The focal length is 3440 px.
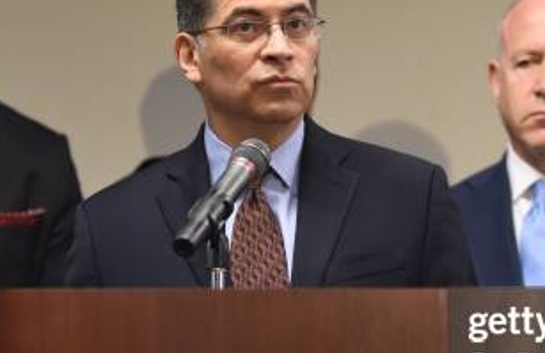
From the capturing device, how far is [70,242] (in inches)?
308

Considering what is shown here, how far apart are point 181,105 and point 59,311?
6.33 meters

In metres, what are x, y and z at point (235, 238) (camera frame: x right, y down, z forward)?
(-0.06, 0.10, 5.31)

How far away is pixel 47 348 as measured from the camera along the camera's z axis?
405 centimetres

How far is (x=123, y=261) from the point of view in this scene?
5.37 meters

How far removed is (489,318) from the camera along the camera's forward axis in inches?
158

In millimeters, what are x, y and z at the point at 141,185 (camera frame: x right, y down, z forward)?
(-213, 14, 5585)

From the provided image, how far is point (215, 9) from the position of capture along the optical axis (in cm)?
569

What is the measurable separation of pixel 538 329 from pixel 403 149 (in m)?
6.31

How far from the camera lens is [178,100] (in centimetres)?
1036

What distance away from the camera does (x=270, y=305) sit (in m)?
4.03

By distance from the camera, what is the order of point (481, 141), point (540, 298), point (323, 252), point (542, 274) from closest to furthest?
point (540, 298) < point (323, 252) < point (542, 274) < point (481, 141)

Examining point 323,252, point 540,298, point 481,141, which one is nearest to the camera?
point 540,298

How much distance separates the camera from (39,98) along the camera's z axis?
34.1 feet

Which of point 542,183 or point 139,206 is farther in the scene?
point 542,183

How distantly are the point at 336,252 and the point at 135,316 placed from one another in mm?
1362

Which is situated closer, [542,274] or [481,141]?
[542,274]

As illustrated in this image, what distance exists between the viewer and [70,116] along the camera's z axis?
34.0 ft

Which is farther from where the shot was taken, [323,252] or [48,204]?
[48,204]

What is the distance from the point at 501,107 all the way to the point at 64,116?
2.67m

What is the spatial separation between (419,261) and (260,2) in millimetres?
498

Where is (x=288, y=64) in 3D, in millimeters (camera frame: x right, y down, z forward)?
(26, -179, 5521)

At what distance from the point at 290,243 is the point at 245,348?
141 centimetres
